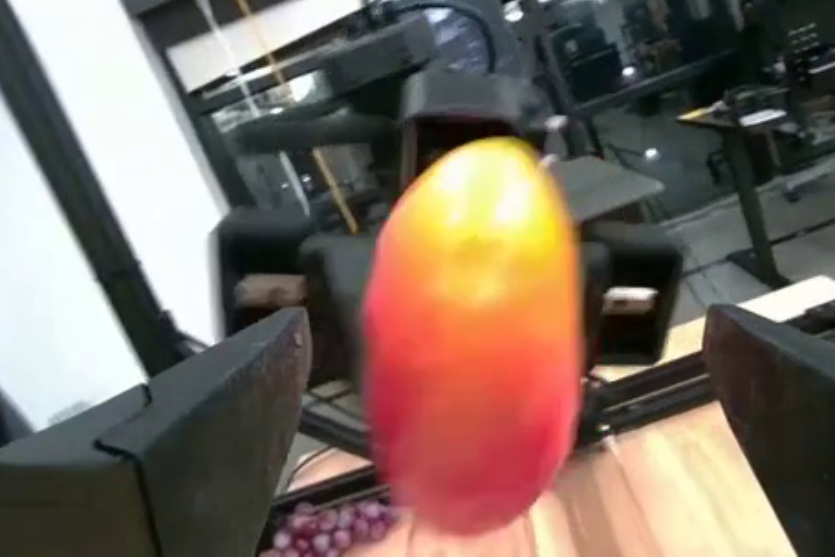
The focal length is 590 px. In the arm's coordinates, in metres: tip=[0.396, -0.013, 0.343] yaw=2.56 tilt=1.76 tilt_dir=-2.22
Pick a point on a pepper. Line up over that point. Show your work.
Pepper: pixel (477, 328)
Where the gripper would land: (517, 328)
Offset right in the picture ≈ -0.007 m
Offset up in the picture ≈ -0.001 m
Picture right, in the arm's axes = (cos(yaw), sin(yaw)) = (cos(2.56), sin(2.56)) = (-0.836, 0.549)
Picture up, in the arm's axes = (-sin(yaw), cos(yaw)) = (-0.549, -0.836)
Move = offset right × picture right + offset up × picture up = -0.007 × (-0.836, 0.549) + (-0.001) × (-0.549, -0.836) = (0.006, -0.003) m
New position = tip + move = (0.396, -0.013) + (0.006, -0.003) = (0.402, -0.016) m
Distance to move = √(0.006² + (-0.003)²) = 0.007 m
Lined up to begin with (within 0.02 m)? 0.007 < 0.02, so yes
